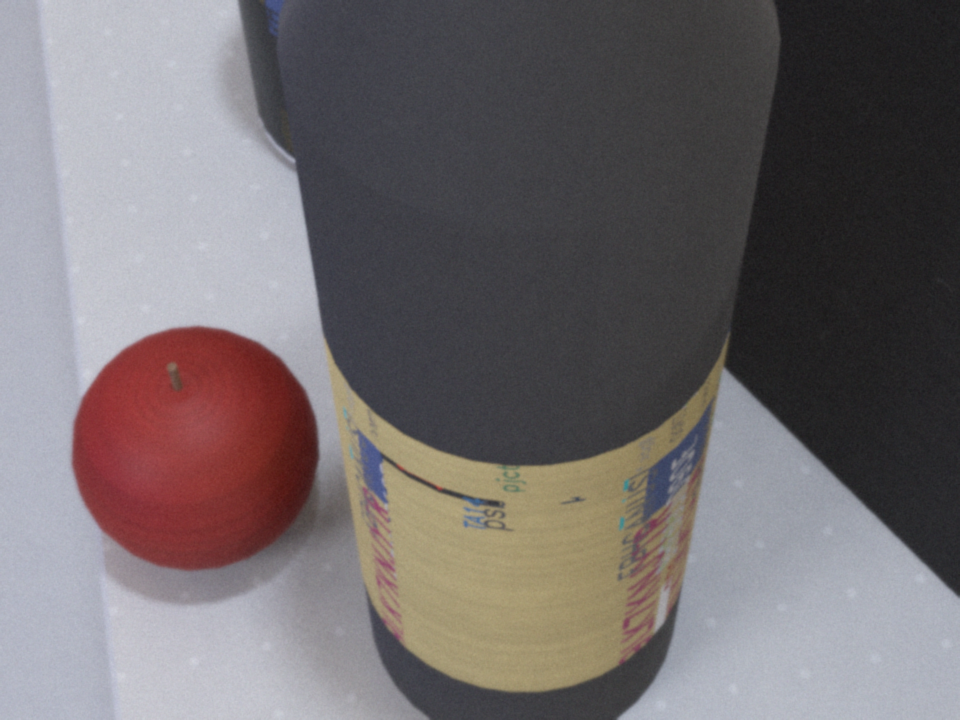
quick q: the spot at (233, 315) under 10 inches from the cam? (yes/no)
no
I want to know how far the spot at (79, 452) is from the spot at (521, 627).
5.5 inches
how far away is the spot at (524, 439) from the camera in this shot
13.2 inches
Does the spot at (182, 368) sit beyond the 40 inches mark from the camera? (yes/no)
no
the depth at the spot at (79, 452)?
18.6 inches
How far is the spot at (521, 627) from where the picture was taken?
16.0 inches
